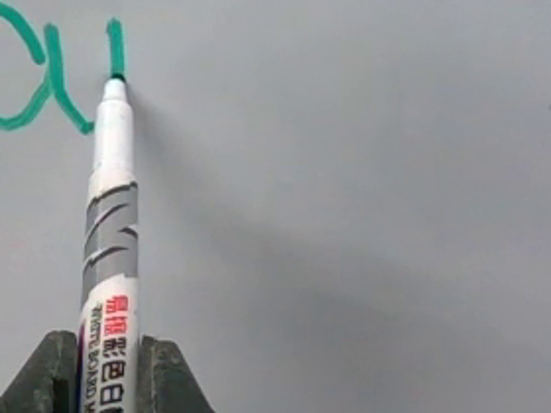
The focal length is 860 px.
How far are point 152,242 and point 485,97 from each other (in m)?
0.090

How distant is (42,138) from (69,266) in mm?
41

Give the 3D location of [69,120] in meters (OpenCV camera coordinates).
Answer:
(-0.049, -0.020, 0.198)

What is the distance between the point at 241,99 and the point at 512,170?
0.252ft

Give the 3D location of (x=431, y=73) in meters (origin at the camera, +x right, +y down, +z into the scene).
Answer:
(0.035, -0.031, 0.209)

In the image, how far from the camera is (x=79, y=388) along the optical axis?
12.5 centimetres

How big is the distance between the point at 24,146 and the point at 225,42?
2.11 inches

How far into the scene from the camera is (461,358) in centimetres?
27.8

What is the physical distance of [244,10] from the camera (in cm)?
19.0

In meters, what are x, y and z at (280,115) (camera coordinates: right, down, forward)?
(0.000, -0.022, 0.208)

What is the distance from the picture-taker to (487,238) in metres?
0.247

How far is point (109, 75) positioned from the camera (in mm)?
193

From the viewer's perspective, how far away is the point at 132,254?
14.9 centimetres

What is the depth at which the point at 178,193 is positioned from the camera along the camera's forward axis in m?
0.217

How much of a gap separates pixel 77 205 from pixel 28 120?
1.08 inches

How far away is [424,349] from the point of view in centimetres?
27.2

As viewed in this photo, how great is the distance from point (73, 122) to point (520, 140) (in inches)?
4.41

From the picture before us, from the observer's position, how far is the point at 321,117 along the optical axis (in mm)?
211
